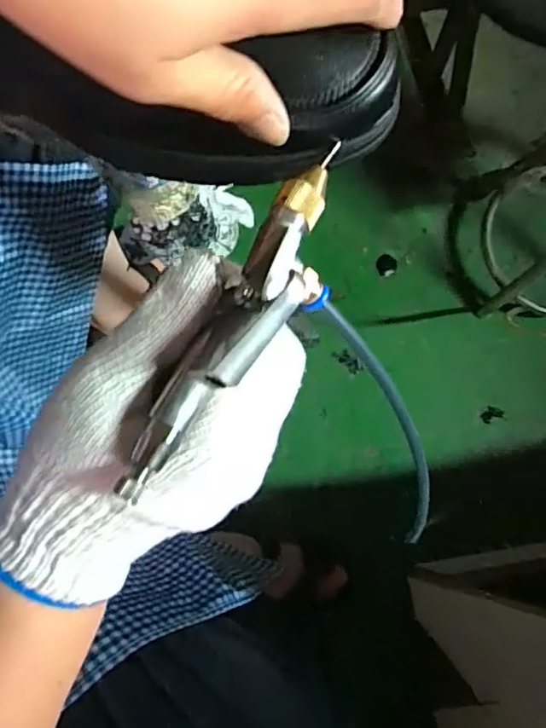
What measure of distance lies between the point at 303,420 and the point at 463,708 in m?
0.43

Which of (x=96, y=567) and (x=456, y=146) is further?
(x=456, y=146)

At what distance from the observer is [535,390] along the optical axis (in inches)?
35.37

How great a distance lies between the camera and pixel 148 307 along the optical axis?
0.638 feet

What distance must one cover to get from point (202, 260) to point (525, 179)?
2.877 feet

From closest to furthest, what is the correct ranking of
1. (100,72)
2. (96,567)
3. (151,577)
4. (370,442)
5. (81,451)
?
(100,72), (81,451), (96,567), (151,577), (370,442)

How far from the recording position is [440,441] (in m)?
0.87

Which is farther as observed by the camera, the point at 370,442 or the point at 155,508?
the point at 370,442

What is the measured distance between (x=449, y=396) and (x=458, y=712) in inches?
17.04

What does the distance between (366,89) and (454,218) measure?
2.684 feet

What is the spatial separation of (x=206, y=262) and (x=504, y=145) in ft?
3.27

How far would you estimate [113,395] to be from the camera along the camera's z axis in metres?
0.19

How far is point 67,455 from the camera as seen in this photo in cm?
19.3

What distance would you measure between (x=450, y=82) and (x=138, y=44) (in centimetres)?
82.9

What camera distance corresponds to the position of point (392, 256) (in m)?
0.95

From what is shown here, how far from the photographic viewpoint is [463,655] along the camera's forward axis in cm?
71.5

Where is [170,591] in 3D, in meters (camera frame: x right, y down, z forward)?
(-0.087, 0.193, 0.492)

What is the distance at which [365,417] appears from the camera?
87.8 centimetres

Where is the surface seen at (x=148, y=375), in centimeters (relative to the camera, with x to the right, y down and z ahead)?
(-4.2, 0.4, 19.6)

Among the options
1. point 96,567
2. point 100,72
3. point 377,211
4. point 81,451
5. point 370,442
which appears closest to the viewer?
point 100,72

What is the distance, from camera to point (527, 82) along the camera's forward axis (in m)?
1.03

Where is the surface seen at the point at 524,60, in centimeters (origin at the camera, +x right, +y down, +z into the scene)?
(44.8, -54.1, 103.1)

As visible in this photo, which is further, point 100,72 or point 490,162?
point 490,162
